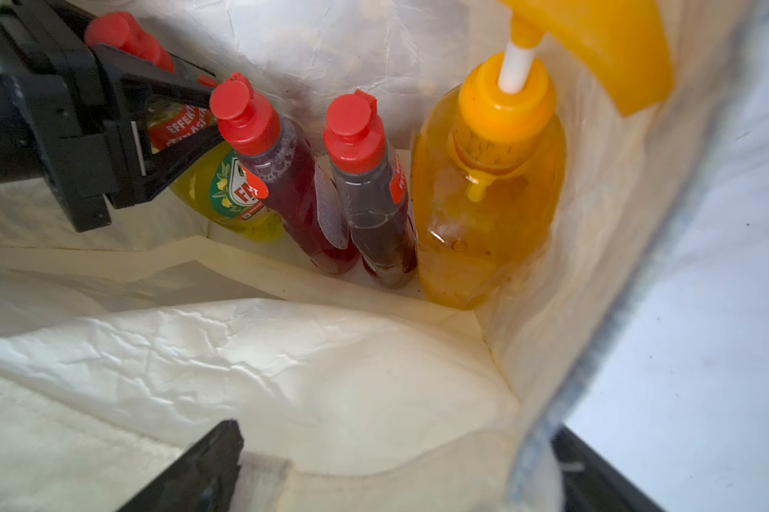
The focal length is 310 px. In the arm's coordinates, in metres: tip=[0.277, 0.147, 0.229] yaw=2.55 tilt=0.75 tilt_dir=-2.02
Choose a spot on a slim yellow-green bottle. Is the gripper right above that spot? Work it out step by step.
Slim yellow-green bottle: pixel (228, 196)
Spot straight below the gripper: (418, 386)
Gap right in the image ≈ -0.137 m
Gap up in the image ≈ 0.134 m
Image right, in the arm's axes = (cos(yaw), sin(yaw)) = (cos(2.55), sin(2.55)) = (-0.830, 0.558)
Image up, in the arm's axes = (-sin(yaw), cos(yaw)) = (-0.558, -0.830)
Move = gap right · image right + gap up · image up = -0.137 · (-0.830, 0.558) + 0.134 · (-0.558, -0.830) = (0.039, -0.188) m
Target = tip + move = (0.277, 0.147) + (0.039, -0.188) = (0.316, -0.041) m
Length of the move = √(0.039² + (-0.188)²) = 0.192 m
Lined up (within 0.02 m)? 0.192 ≥ 0.02, so no
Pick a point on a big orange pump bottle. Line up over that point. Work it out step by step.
Big orange pump bottle: pixel (488, 192)
Spot straight below the gripper: (418, 386)
Gap right in the image ≈ 0.040 m
Gap up in the image ≈ 0.091 m
Image right, in the arm's axes = (cos(yaw), sin(yaw)) = (cos(2.55), sin(2.55)) = (-0.830, 0.558)
Image up, in the arm's axes = (-sin(yaw), cos(yaw)) = (-0.558, -0.830)
Move = gap right · image right + gap up · image up = 0.040 · (-0.830, 0.558) + 0.091 · (-0.558, -0.830) = (-0.084, -0.053) m
Target = tip + move = (0.277, 0.147) + (-0.084, -0.053) = (0.193, 0.094) m
Length of the move = √((-0.084)² + (-0.053)²) = 0.099 m
Already lined up (within 0.02 m)? 0.099 ≥ 0.02, so no
